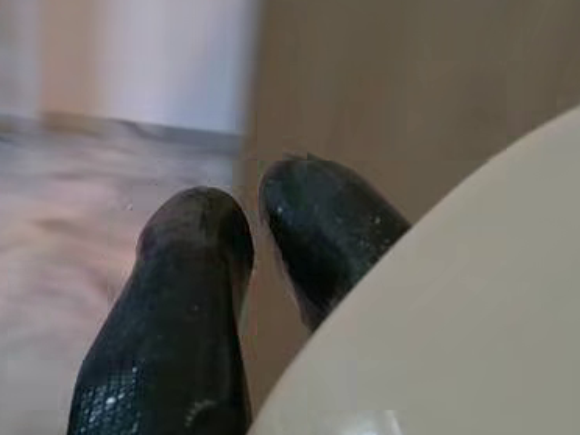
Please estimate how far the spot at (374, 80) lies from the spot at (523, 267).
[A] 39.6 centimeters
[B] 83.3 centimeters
B

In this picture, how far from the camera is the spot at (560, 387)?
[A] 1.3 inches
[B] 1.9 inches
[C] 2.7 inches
C

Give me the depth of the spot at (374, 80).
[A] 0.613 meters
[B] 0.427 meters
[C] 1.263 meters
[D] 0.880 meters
D

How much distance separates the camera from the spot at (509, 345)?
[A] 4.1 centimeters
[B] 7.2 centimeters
B

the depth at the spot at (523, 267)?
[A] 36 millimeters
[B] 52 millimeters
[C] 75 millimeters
C

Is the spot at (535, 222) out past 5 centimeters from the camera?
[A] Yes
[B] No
A

